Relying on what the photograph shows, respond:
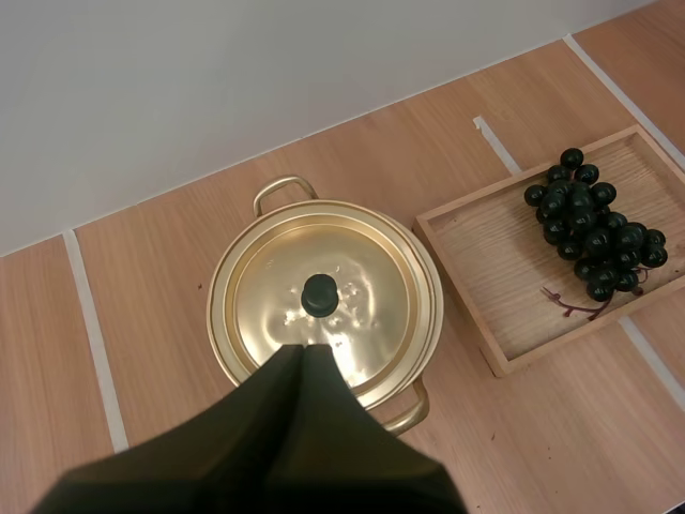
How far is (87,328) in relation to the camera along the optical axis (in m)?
0.389

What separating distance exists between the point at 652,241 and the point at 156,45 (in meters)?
0.435

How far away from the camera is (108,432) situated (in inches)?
13.91

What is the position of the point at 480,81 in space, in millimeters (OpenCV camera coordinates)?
(153, -205, 488)

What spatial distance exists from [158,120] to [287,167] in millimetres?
136

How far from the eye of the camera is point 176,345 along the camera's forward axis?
1.248 feet

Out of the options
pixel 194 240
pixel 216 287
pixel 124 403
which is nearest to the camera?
pixel 216 287

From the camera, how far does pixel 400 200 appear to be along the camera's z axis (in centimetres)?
43.2

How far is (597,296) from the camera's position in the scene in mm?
362

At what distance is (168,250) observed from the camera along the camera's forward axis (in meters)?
0.417

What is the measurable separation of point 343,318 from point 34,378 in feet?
0.964

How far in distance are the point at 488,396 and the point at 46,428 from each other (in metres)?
0.382

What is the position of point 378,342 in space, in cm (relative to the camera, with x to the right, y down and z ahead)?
(2.1, 6.3, 30.7)

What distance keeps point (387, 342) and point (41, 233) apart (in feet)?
1.203

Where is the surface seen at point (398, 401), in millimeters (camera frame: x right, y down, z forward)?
(42, 125, 358)

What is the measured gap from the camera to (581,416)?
13.74 inches

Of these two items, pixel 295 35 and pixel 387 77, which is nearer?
pixel 295 35

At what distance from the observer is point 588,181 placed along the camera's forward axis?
0.396 metres

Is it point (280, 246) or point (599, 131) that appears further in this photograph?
point (599, 131)

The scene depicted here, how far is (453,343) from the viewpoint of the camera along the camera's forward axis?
1.232 feet

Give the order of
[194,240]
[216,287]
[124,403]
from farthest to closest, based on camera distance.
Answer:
1. [194,240]
2. [124,403]
3. [216,287]

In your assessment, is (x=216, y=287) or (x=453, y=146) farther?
(x=453, y=146)

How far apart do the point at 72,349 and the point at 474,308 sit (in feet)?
1.207
